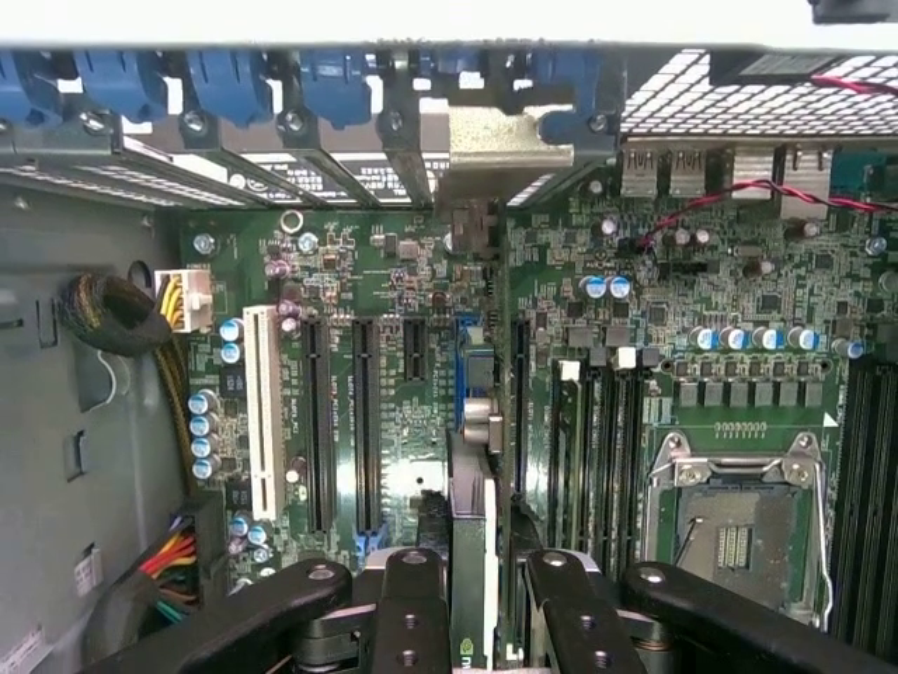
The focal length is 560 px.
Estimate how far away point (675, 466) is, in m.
0.229
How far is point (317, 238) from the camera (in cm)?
22.0
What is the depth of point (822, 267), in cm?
22.1
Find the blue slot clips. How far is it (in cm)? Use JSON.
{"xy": [223, 86], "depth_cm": 9.8}
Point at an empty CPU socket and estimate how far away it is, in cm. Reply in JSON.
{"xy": [731, 513], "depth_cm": 23.4}
